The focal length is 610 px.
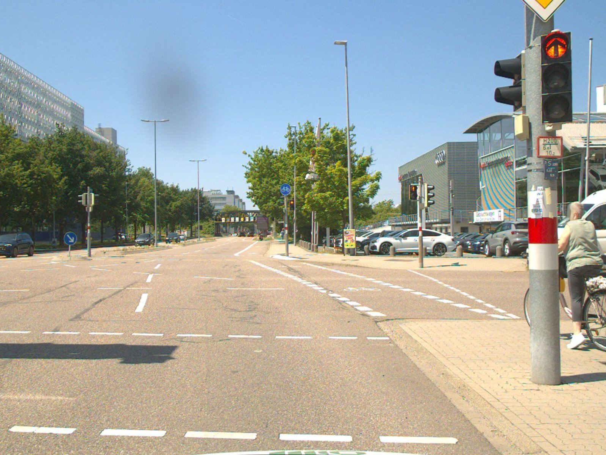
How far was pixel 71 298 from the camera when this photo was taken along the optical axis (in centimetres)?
1260

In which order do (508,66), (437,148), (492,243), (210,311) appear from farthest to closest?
1. (437,148)
2. (492,243)
3. (210,311)
4. (508,66)

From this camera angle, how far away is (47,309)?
10957 millimetres

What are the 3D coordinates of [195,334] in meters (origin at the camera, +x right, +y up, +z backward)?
(-1.50, -1.43, -8.49)

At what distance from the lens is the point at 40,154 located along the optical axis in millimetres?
75149

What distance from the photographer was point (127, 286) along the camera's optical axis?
1514 centimetres

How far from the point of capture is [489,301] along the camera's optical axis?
492 inches

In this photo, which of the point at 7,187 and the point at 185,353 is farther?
the point at 7,187

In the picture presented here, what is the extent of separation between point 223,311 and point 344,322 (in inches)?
96.0

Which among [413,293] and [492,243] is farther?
[492,243]

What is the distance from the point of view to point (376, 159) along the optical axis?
33359mm

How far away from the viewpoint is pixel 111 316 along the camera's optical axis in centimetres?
1014

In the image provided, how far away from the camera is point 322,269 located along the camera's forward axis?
863 inches

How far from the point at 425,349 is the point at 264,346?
2.00m

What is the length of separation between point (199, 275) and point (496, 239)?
16.6m

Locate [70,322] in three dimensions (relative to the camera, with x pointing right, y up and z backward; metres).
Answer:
(-3.58, -1.40, -9.34)

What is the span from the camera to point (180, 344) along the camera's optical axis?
25.7ft

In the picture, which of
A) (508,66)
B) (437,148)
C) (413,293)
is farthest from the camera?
(437,148)

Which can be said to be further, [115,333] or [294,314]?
[294,314]

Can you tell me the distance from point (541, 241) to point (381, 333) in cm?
326

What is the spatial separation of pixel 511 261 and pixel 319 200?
11.8 m

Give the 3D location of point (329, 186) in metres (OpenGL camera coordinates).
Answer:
(1.49, 2.20, -34.37)

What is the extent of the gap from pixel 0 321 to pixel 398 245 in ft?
82.5
